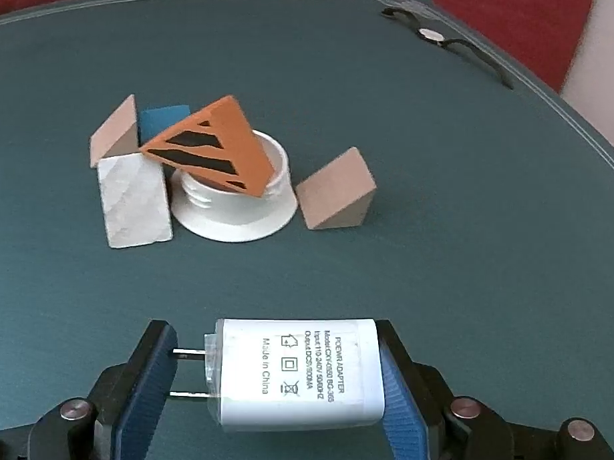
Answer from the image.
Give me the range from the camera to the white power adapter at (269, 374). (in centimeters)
Roughly 10.1 centimeters from the viewpoint.
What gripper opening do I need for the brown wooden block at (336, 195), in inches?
Close to 1.5 inches.
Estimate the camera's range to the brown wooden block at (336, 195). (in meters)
Its depth is about 0.194 meters.
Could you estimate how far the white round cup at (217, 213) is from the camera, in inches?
Depth: 7.3 inches.
